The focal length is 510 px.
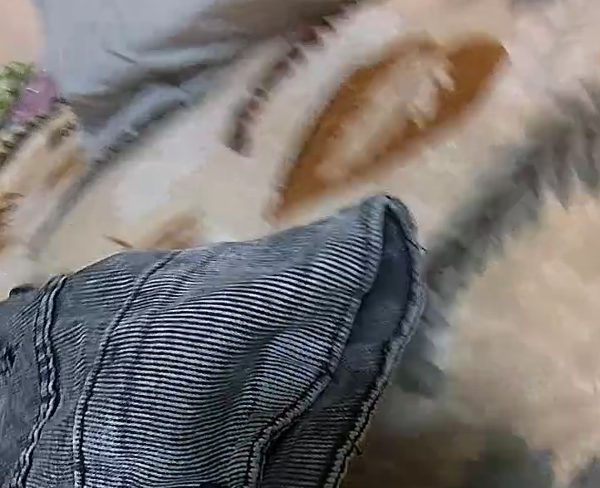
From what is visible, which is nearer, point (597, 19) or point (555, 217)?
point (555, 217)

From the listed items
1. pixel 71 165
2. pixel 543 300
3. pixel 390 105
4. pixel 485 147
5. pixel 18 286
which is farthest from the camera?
pixel 71 165

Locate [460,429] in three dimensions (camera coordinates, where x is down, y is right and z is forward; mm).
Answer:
(59, 54, 156)

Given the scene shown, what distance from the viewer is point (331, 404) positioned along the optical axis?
129 millimetres

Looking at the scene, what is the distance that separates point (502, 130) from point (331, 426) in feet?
0.601

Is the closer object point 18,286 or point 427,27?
point 427,27

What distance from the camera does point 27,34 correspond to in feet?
2.909

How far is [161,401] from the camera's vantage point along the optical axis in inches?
5.50

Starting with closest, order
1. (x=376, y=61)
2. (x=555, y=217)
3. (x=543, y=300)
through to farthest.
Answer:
(x=543, y=300) < (x=555, y=217) < (x=376, y=61)

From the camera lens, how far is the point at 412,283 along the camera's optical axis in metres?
0.151

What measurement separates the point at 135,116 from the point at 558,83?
0.379 metres

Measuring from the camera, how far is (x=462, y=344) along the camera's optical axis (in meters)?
0.177

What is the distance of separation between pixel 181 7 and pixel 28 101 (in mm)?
432

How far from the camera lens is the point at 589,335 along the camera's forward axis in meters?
0.154

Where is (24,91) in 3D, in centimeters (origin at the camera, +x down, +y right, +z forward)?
(-27.1, -43.1, 72.5)

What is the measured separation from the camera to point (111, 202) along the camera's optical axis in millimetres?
407

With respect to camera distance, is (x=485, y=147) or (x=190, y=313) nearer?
(x=190, y=313)

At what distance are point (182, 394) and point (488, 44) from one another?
11.00 inches

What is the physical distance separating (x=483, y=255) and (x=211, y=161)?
0.221 m

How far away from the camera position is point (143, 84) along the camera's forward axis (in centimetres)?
46.3

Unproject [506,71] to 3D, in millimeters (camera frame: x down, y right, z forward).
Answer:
(-105, 119, 270)

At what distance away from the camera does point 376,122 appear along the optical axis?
0.966 feet

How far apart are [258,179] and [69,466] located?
0.213 metres
